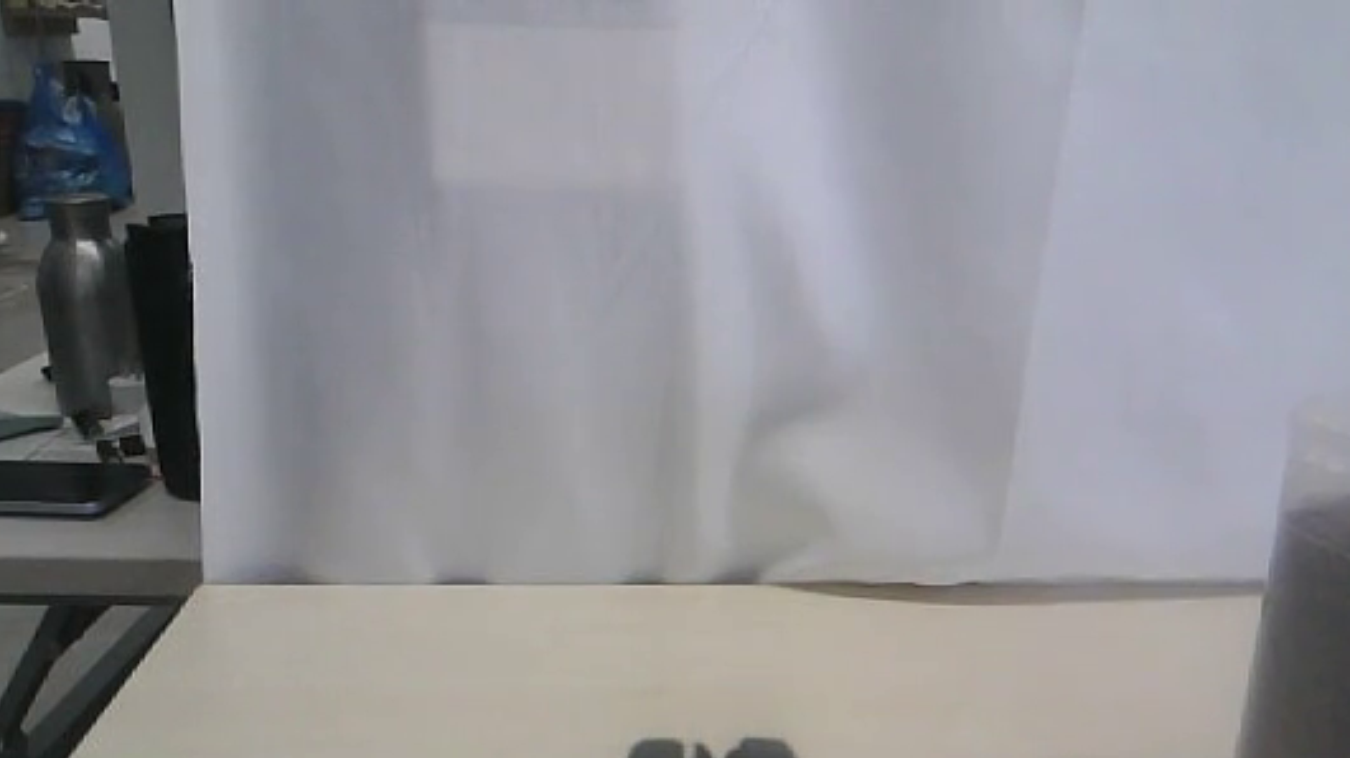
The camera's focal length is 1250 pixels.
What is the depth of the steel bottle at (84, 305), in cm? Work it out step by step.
True span: about 18.4 cm
Edges: (69, 197), (101, 421)
Apparent span = sqrt((101 - 69)^2 + (421 - 197)^2) = 226 px
Distance = focal length * true span / apparent span = 1250 * 18.4 / 226 = 101.8 cm
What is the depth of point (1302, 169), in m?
0.664
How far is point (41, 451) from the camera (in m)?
1.000
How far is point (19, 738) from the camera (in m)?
1.102
